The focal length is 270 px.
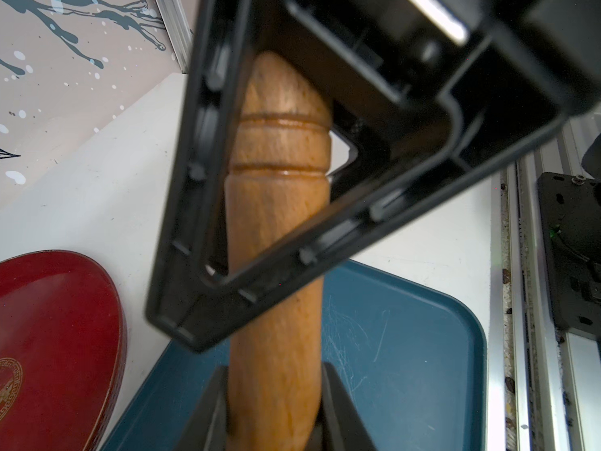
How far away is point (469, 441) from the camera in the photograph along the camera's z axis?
22.5 centimetres

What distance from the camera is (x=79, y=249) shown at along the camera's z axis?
36.0 centimetres

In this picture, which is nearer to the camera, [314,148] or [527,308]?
[314,148]

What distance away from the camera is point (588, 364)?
258 millimetres

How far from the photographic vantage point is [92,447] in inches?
8.83

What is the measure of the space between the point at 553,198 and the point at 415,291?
21.6 cm

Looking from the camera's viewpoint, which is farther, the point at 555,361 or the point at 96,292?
the point at 96,292

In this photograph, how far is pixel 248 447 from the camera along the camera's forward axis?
6.6 centimetres

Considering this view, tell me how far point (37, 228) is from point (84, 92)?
290 mm

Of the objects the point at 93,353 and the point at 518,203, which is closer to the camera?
the point at 93,353

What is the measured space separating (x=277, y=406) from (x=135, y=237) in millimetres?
379

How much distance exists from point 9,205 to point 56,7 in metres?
0.344

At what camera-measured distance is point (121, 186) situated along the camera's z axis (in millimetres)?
431

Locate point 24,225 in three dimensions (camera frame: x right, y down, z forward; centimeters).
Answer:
(-43.7, 0.1, 39.4)

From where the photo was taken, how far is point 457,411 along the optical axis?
236 mm

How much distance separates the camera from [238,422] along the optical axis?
68 millimetres

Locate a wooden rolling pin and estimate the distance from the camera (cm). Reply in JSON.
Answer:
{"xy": [276, 218], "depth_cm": 6.0}

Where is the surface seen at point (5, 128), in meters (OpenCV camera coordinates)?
(-0.502, -0.154, 0.418)
